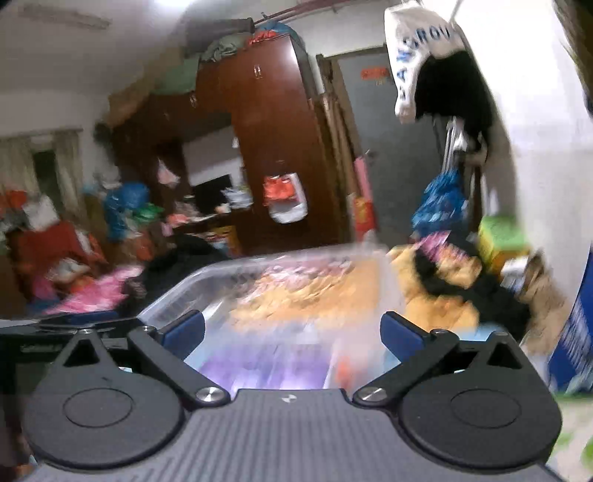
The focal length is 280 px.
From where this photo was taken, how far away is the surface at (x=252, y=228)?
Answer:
2.78 m, roughly.
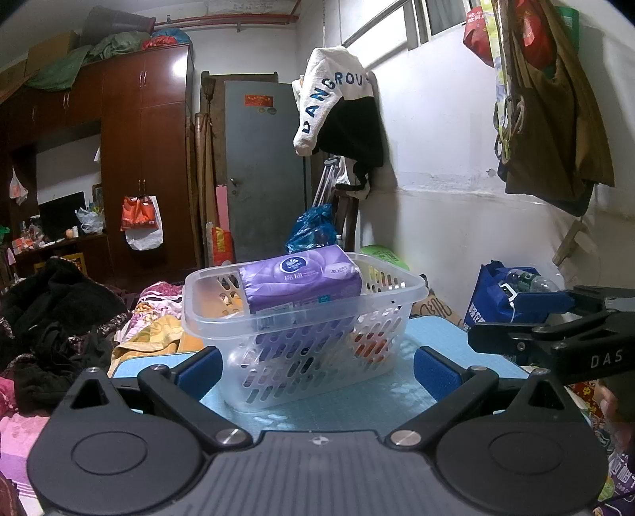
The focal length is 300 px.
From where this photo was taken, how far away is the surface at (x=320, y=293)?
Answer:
0.29 m, roughly.
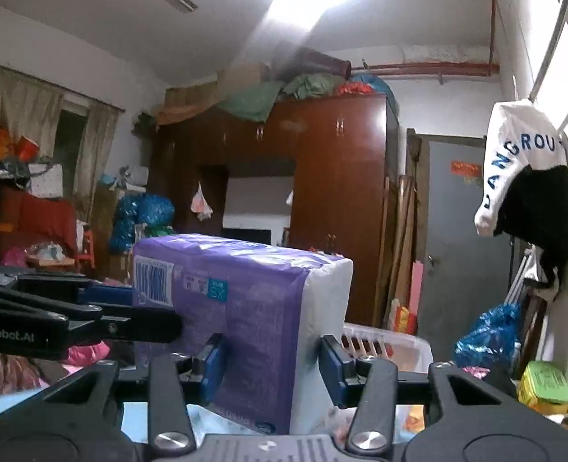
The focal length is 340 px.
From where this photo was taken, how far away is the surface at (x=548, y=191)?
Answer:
1.05 m, roughly.
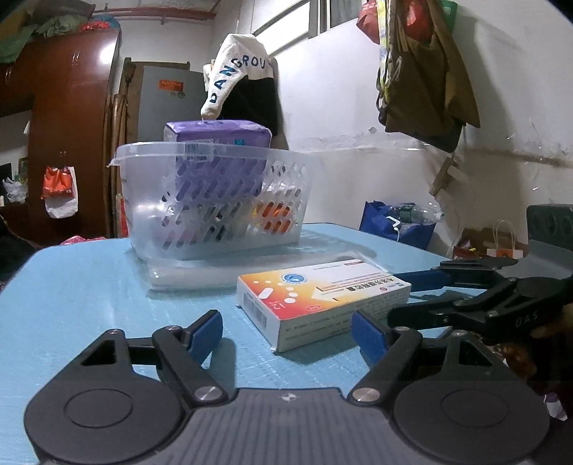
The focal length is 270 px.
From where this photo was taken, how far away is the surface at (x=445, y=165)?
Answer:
0.69 m, roughly.
